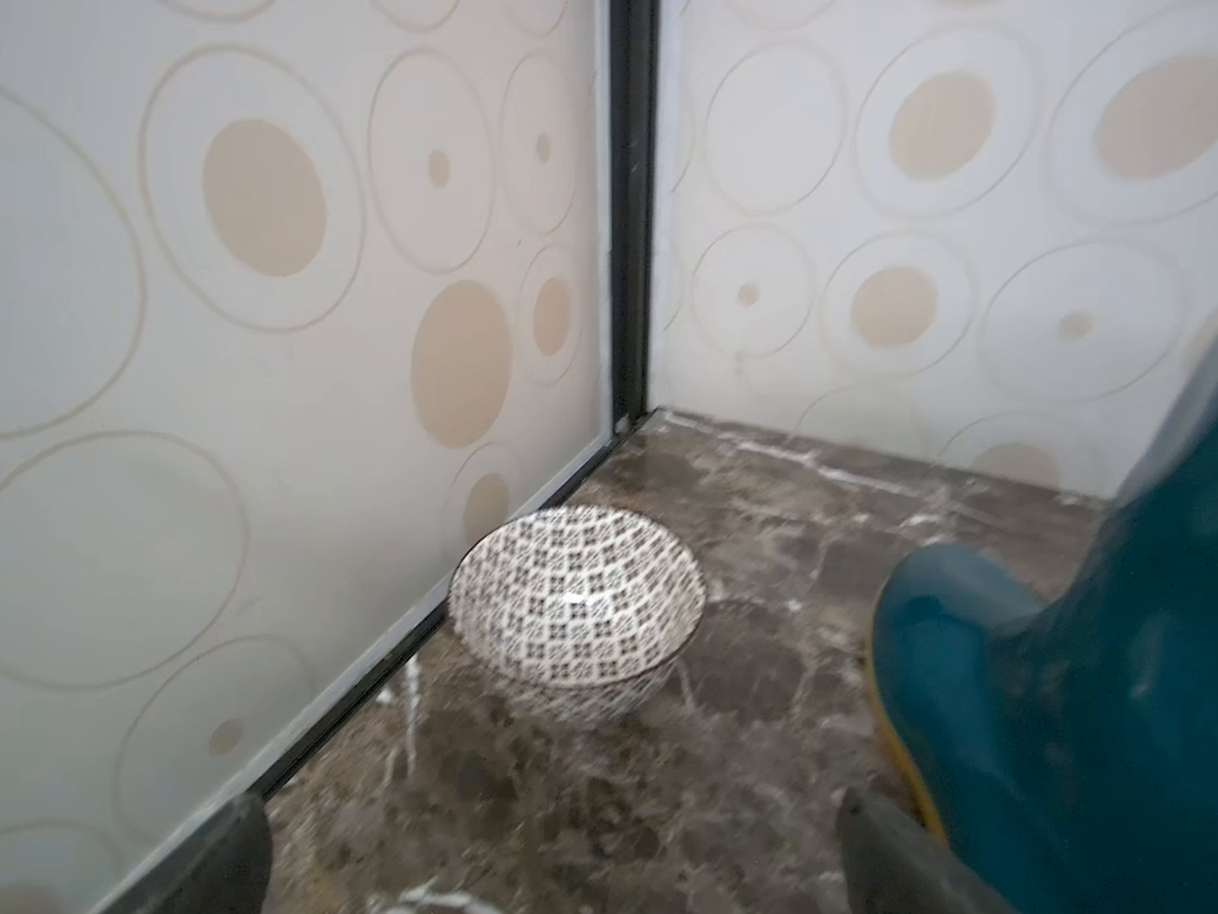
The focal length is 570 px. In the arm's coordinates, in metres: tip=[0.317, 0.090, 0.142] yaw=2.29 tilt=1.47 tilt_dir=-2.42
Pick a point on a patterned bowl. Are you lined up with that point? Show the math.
Patterned bowl: at (576, 603)
Going straight down, the gripper lands: below the image
Error right in the image ≈ 0.009 m
Error up in the image ≈ 0.183 m
Image right, in the arm's axes = (cos(yaw), sin(yaw)) = (cos(2.29), sin(2.29)) = (-0.659, 0.752)
Image up, in the arm's axes = (-sin(yaw), cos(yaw)) = (-0.752, -0.659)
Move = error right · image right + error up · image up = 0.009 · (-0.659, 0.752) + 0.183 · (-0.752, -0.659) = (-0.144, -0.114) m
Goal = tip + move = (0.317, 0.090) + (-0.144, -0.114) = (0.173, -0.024) m
Length of the move = √((-0.144)² + (-0.114)²) = 0.184 m
Lined up (within 0.02 m)? 0.184 ≥ 0.02, so no
